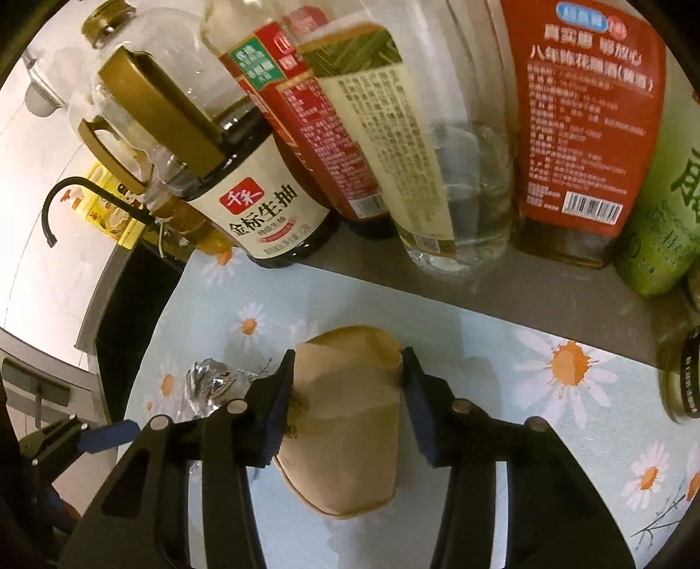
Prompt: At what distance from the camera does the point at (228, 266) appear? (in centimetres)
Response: Depth: 25.6 cm.

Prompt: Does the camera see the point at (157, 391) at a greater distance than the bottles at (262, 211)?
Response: Yes

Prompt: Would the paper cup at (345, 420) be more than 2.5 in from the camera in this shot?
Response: Yes

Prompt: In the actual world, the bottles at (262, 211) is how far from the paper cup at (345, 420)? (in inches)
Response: 5.2 in or so.

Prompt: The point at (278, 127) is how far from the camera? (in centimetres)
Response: About 11.4 cm from the camera.

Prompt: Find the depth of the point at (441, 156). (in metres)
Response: That's 0.072 m.

